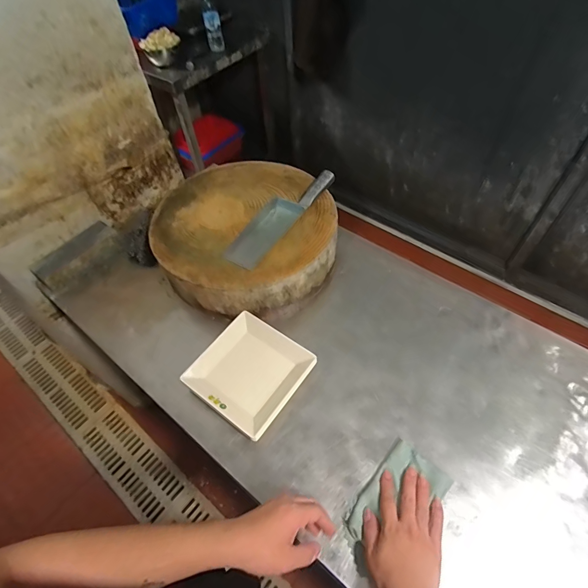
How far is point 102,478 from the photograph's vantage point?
1.469 meters

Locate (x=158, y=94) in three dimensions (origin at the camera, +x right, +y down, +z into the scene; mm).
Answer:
(-742, -1095, 2019)

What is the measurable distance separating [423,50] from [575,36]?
0.545 metres

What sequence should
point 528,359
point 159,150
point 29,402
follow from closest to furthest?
point 528,359 < point 159,150 < point 29,402

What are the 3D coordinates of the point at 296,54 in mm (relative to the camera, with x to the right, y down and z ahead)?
(11, -1161, 1787)

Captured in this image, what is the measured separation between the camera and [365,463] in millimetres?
625

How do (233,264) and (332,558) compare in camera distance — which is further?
(233,264)

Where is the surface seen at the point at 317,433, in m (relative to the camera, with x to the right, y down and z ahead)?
(0.042, 0.244, 0.646)

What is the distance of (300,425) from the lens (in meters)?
0.657

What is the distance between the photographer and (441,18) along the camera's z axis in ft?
4.644

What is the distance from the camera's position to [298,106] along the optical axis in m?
2.013

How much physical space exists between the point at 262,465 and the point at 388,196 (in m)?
1.693

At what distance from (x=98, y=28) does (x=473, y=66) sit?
4.537ft

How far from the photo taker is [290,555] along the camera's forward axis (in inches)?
18.14

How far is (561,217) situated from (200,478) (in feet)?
5.805

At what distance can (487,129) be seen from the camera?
1.577m

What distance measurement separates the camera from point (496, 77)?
1457 mm

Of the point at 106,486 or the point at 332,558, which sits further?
the point at 106,486

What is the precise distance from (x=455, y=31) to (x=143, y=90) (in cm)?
123.6

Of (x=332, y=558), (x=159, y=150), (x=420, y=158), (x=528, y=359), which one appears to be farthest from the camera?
(x=420, y=158)

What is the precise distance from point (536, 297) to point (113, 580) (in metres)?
2.064

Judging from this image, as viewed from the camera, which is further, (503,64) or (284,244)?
(503,64)

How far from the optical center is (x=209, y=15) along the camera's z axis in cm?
157.8
